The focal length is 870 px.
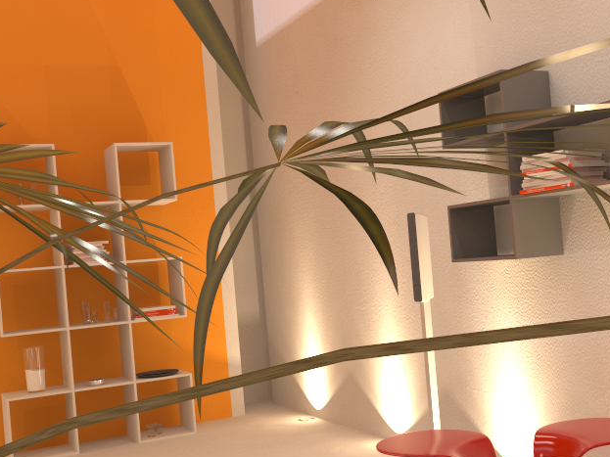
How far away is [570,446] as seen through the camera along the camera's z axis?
9.45ft

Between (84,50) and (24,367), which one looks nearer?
(24,367)

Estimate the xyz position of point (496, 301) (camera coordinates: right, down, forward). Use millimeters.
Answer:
(919, 352, 4103)

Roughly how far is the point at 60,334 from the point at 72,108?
61.5 inches

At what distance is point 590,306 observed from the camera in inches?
138

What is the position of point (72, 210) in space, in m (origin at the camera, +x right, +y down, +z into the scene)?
(-0.48, -0.04, 1.83)

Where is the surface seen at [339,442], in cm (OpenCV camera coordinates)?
(21, 130, 523)

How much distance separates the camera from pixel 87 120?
6.20 m

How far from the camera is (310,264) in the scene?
20.0ft

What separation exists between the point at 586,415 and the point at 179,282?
3230mm

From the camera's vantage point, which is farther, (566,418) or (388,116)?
(566,418)

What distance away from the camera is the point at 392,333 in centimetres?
507

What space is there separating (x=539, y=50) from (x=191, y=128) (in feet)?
11.0

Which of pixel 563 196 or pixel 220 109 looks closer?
pixel 563 196

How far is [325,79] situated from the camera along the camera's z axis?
224 inches

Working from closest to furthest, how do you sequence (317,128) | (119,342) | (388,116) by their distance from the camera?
1. (388,116)
2. (317,128)
3. (119,342)

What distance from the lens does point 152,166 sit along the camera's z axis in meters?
6.36

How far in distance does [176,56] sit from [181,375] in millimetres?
2331

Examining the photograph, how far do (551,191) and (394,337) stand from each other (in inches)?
76.9

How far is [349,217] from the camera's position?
549cm

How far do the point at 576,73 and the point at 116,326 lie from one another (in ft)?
12.6

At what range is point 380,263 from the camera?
5.15 metres

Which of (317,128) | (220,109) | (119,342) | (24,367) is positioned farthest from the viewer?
(220,109)
